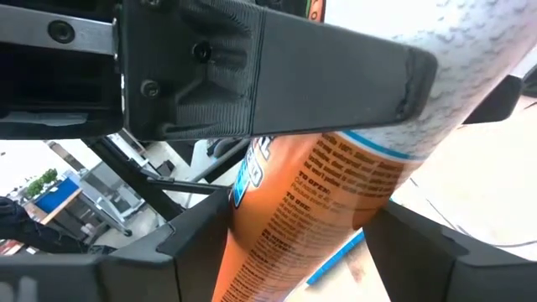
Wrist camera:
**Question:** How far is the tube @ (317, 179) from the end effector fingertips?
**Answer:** about 3.8 cm

